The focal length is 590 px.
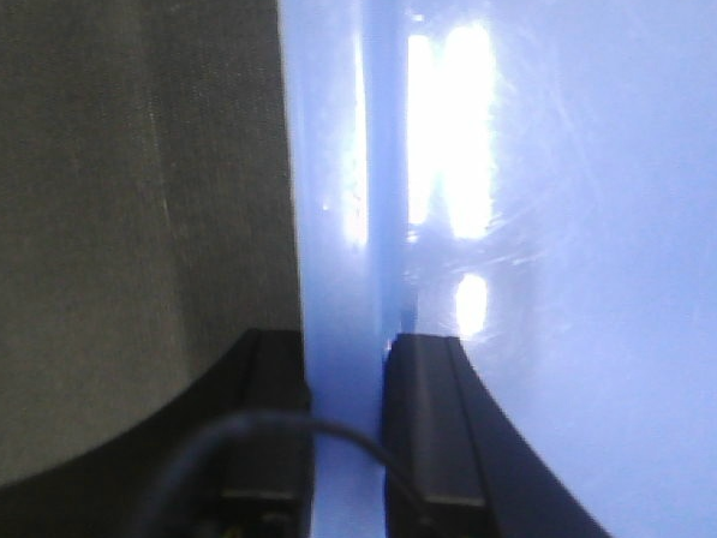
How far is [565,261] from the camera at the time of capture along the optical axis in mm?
156

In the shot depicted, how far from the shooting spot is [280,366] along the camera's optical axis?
0.323 feet

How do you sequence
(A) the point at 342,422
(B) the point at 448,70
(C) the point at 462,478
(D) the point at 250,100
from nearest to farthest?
(C) the point at 462,478 < (A) the point at 342,422 < (B) the point at 448,70 < (D) the point at 250,100

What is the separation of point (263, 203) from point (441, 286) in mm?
107

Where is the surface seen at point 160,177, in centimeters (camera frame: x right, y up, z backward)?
(-8.4, 3.9, -24.8)

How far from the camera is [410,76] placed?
0.472 ft

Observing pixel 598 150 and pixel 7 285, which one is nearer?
pixel 598 150

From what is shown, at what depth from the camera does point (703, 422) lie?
0.532 ft

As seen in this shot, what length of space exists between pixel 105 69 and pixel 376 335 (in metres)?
0.196

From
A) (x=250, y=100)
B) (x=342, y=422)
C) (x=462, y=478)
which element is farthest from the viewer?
(x=250, y=100)

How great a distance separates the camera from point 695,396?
0.528 ft

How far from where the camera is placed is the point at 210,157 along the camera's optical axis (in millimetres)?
244

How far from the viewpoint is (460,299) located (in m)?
0.161

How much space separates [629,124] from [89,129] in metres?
0.206

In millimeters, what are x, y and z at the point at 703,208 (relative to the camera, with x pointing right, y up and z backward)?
(84, 15, -148)

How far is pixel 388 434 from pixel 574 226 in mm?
85

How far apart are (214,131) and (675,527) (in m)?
0.209

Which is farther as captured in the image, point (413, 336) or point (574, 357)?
point (574, 357)

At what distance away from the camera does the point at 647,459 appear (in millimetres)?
167

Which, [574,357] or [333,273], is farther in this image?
[574,357]

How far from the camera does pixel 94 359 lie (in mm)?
262

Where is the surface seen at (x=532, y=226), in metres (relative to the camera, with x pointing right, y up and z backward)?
(0.045, 0.011, -0.155)

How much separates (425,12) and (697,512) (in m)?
0.152
